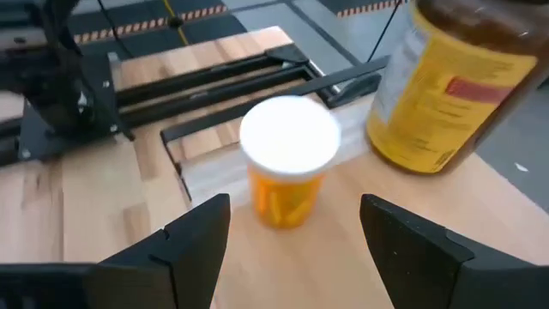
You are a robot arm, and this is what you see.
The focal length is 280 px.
Input: I want to know how far the surface at column 399, row 92 is from the camera.
a. 0.158 m
b. 0.233 m
Output: a. 0.158 m
Input: How far is the big yellow bottle near column 463, row 86 from me, looking through this camera?
a. 0.063 m
b. 0.129 m
Output: b. 0.129 m
Input: Looking at this photo, what's the depth of the surface at column 98, row 227?
a. 0.153 m
b. 0.320 m
Output: b. 0.320 m
Input: How far are the surface at column 147, row 99 and the big yellow bottle near column 463, row 86 from each other?
a. 0.430 m
b. 0.728 m
Output: a. 0.430 m
Input: Using depth, how far is the surface at column 408, row 179 from the surface at column 176, row 294?
a. 0.171 m
b. 0.048 m
c. 0.091 m
Output: a. 0.171 m
